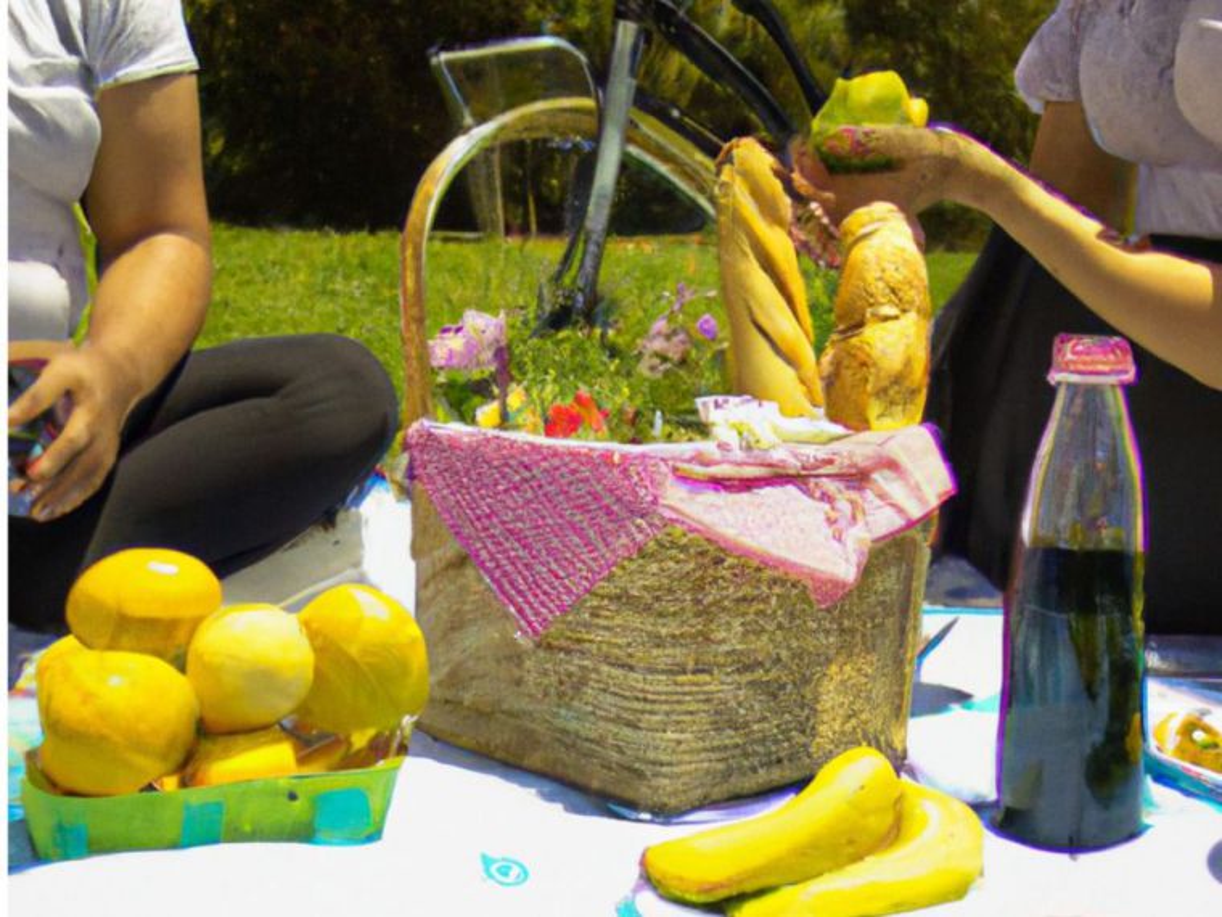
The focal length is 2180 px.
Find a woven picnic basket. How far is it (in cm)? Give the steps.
Pixel: (656, 629)
Opposite edges: (405, 407), (811, 769)
Span in pixels = sqrt((811 - 405)**2 + (769 - 407)**2) = 544 px
True span ~ 33.6 cm
Distance from the camera = focal length * true span / span in pixels = 2180 * 33.6 / 544 = 134.6 cm
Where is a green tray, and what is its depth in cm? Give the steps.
Pixel: (211, 814)
Opposite edges: (28, 824), (388, 801)
Span in pixels = sqrt((388 - 28)**2 + (824 - 801)**2) = 361 px
True span ~ 20.5 cm
Distance from the camera = focal length * true span / span in pixels = 2180 * 20.5 / 361 = 123.8 cm
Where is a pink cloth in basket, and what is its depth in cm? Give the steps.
Pixel: (658, 488)
Opposite edges: (441, 512), (952, 493)
Span in pixels = sqrt((952 - 441)**2 + (512 - 493)**2) = 511 px
True span ~ 31.2 cm
Distance from the camera = focal length * true span / span in pixels = 2180 * 31.2 / 511 = 133.1 cm
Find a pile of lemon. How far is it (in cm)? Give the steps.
Pixel: (219, 681)
Opposite edges: (39, 687), (425, 674)
Span in pixels = sqrt((425 - 39)**2 + (687 - 674)**2) = 386 px
True span ~ 22.0 cm
Distance from the camera = focal length * true span / span in pixels = 2180 * 22.0 / 386 = 124.2 cm
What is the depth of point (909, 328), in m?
1.366
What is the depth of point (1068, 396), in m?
1.296
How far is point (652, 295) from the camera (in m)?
1.514
